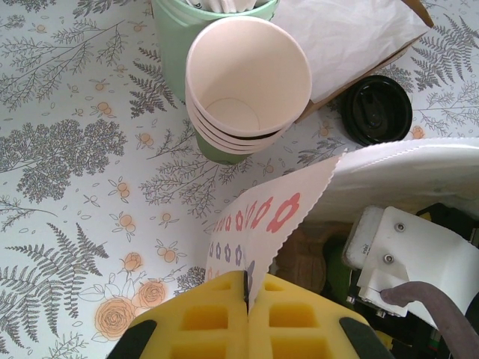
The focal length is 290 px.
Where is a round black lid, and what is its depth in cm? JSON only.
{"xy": [376, 110], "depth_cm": 37.4}
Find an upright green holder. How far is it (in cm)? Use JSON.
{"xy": [171, 30], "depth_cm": 23.5}
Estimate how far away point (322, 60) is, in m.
0.34
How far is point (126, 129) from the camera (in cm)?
33.3
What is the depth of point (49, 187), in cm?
30.8
